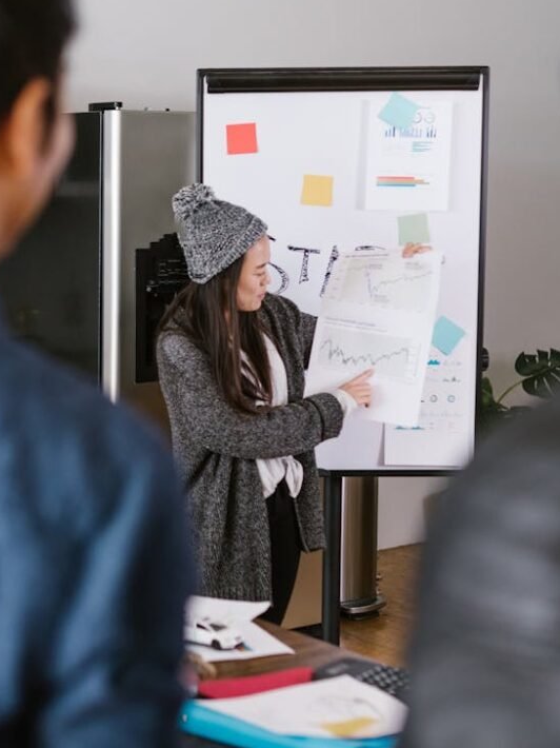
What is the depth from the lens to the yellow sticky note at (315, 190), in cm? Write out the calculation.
Opposite edges: (317, 174), (317, 207)
Physical size across the view ≈ 8.6 cm
Apparent size = 207 − 174 = 33 px
Focal length ≈ 1440 px
Depth = focal length × physical size ÷ apparent size = 1440 × 8.6 ÷ 33 = 375.3 cm
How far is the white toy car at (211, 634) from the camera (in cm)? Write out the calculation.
Opposite edges: (186, 631), (243, 642)
Physical size across the view ≈ 8.2 cm
Apparent size = √((243 − 186)² + (642 − 631)²) = 58 px
Depth = focal length × physical size ÷ apparent size = 1440 × 8.2 ÷ 58 = 203.6 cm
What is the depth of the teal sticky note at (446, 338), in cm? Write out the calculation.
Opposite edges: (454, 322), (436, 350)
Physical size across the view ≈ 8.6 cm
Apparent size = √((454 − 436)² + (350 − 322)²) = 33 px
Depth = focal length × physical size ÷ apparent size = 1440 × 8.6 ÷ 33 = 375.3 cm
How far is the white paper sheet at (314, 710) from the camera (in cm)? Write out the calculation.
Opposite edges: (199, 704), (404, 705)
Physical size across the view ≈ 24.5 cm
Apparent size = √((404 − 199)² + (705 − 704)²) = 205 px
Depth = focal length × physical size ÷ apparent size = 1440 × 24.5 ÷ 205 = 172.1 cm
